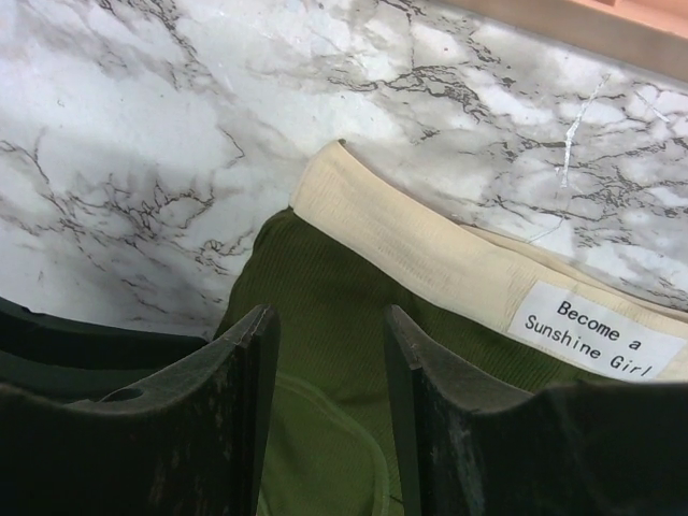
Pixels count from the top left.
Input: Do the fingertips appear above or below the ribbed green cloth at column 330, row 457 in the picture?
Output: above
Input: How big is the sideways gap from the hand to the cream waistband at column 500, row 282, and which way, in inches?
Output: right 3.0 in
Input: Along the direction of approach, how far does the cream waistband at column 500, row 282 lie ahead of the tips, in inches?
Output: about 1.3 in
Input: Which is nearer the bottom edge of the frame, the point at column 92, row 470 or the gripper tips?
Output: the point at column 92, row 470
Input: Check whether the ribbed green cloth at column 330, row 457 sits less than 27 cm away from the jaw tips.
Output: yes
